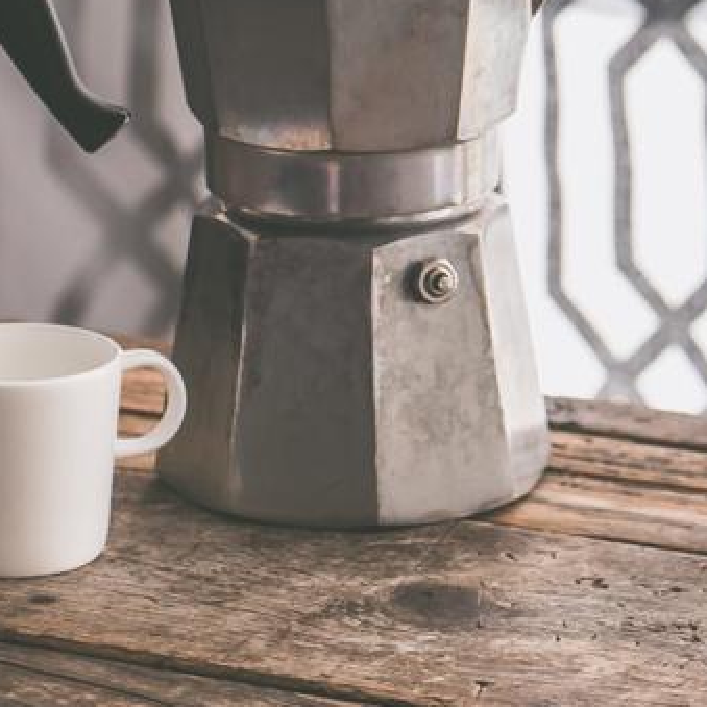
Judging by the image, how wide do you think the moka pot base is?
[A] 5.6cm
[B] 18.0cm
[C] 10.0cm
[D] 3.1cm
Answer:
[C] 10.0cm
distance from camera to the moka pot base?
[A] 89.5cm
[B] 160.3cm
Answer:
[A] 89.5cm
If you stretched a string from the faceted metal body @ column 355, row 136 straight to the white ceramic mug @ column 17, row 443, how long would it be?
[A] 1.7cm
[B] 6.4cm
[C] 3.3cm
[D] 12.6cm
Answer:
[D] 12.6cm
